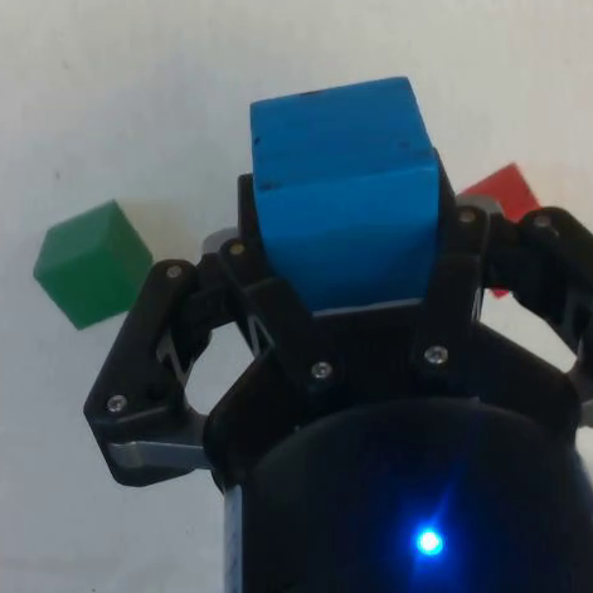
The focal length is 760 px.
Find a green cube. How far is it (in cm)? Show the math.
Location: (93, 262)
Endpoints: (50, 295), (137, 236)
Size in the image = sqrt((137 - 50)^2 + (295 - 236)^2) = 105 px
Real size ≈ 6.7 cm
Distance = focal length * real size / size in the image = 760 * 6.7 / 105 = 48.5 cm
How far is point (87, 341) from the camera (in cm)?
55.1
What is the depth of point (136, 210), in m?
0.483
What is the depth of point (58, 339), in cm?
54.9
